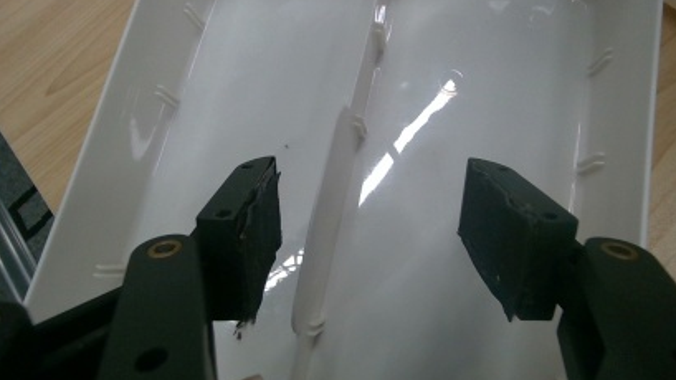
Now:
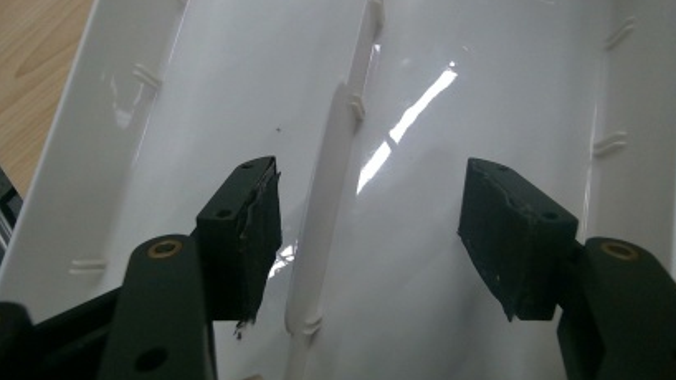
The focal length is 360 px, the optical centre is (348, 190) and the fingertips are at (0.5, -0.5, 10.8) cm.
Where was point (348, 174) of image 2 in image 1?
[350, 190]
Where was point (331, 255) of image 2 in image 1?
[335, 262]
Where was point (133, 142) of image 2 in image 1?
[153, 155]
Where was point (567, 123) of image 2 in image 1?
[553, 142]
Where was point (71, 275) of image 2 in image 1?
[95, 278]
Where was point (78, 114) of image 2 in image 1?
[107, 131]
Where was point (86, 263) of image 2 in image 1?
[109, 267]
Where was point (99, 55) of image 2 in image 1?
[127, 78]
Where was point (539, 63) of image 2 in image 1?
[527, 87]
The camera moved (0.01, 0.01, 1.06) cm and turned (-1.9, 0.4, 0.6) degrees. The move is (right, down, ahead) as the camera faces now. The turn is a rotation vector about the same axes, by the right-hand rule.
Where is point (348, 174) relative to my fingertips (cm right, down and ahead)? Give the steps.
Match in image 1: (350, 190)
Lens distortion: small
Without the rotation = (350, 190) rotated by (1.9, -0.4, -0.6) degrees = (347, 178)
Shift in y = 178 - 174 = 4 px, too small to triangulate
Depth: about 12.7 cm
Right of the camera = (x - centre x) * depth / focal length = (348 - 348) * 12.7 / 360 = 0.0 cm
Down from the camera = (y - centre y) * depth / focal length = (174 - 190) * 12.7 / 360 = -0.6 cm
From the fingertips = (right, down, depth) - fingertips = (0.0, -0.6, 12.7) - (0.5, -0.5, 10.8) = (-0.5, -0.1, 1.9) cm
If I closed now, would that point be between the fingertips? no
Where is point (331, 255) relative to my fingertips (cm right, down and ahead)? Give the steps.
Match in image 1: (335, 262)
Lens distortion: small
Without the rotation = (335, 262) rotated by (1.9, -0.4, -0.6) degrees = (333, 250)
Shift in y = 250 - 255 = -5 px, too small to triangulate
Depth: about 12.3 cm
Right of the camera = (x - centre x) * depth / focal length = (331 - 348) * 12.3 / 360 = -0.6 cm
Down from the camera = (y - centre y) * depth / focal length = (255 - 190) * 12.3 / 360 = 2.2 cm
From the fingertips = (right, down, depth) - fingertips = (-0.6, 2.2, 12.3) - (0.5, -0.5, 10.8) = (-1.1, 2.7, 1.5) cm
If I closed now, would that point be between the fingertips? no
